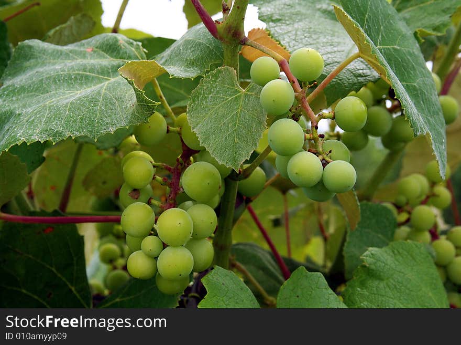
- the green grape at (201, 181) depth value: 0.32 metres.
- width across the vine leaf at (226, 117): 0.03 metres.
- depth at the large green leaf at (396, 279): 0.37 metres.
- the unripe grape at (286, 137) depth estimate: 0.30 metres.
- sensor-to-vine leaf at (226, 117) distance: 0.31 metres.
